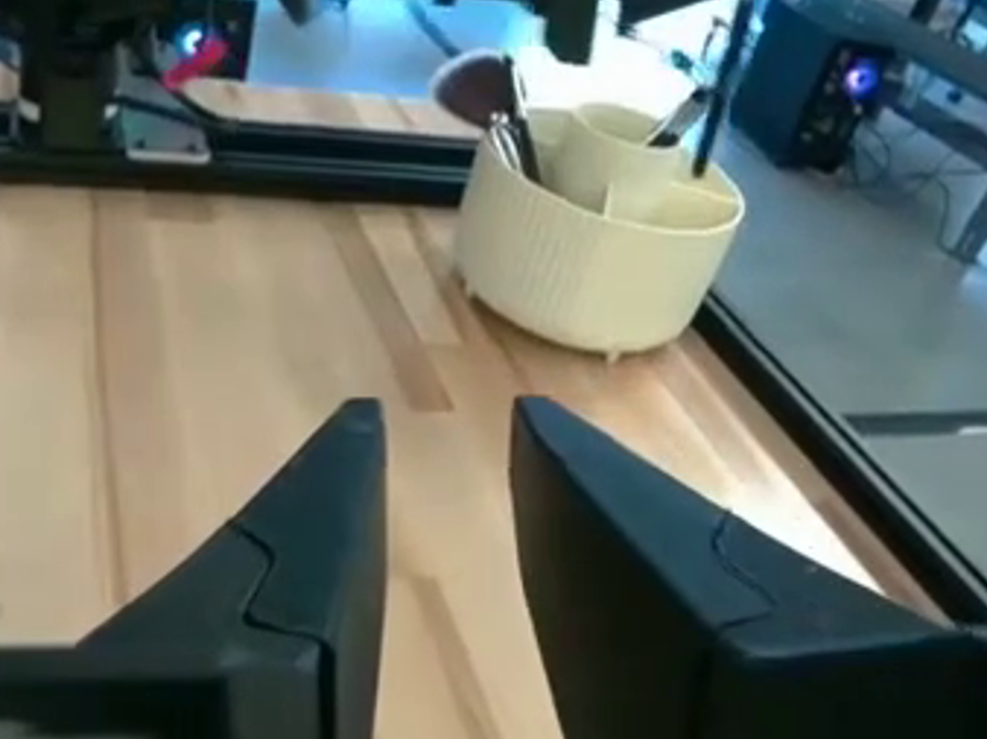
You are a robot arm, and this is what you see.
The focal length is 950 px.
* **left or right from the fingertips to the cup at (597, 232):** right
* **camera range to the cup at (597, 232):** 0.477 m
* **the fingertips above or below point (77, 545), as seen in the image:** above
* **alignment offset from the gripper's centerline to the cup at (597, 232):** 0.101 m to the right, 0.088 m down
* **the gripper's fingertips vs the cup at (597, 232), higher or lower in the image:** lower
